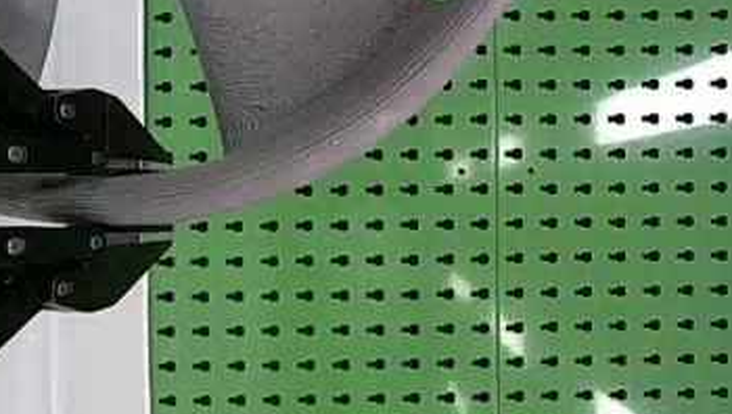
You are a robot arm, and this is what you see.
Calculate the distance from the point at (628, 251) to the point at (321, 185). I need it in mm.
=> About 448 mm.
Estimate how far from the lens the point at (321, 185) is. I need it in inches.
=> Somewhere near 25.1 in.
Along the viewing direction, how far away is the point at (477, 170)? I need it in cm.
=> That's 64.4 cm.
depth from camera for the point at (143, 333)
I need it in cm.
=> Roughly 62.0 cm from the viewpoint.
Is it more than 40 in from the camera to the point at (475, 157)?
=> No.
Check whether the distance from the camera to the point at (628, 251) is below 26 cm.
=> No.
